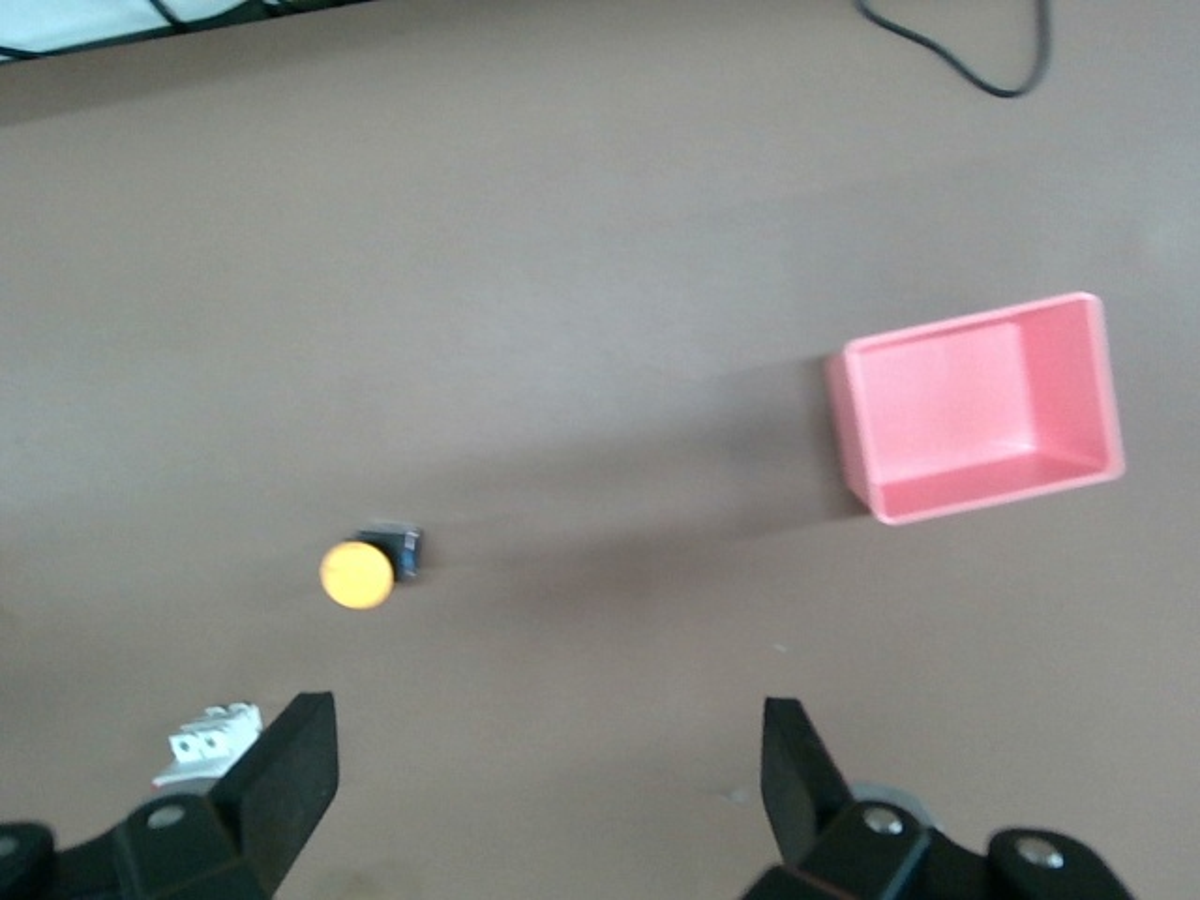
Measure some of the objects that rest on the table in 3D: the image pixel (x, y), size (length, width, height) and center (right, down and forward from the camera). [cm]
- pink plastic box: [945, 417]; [15.1, 11.2, 6.6]; [22.4, -2.5, 45.2] cm

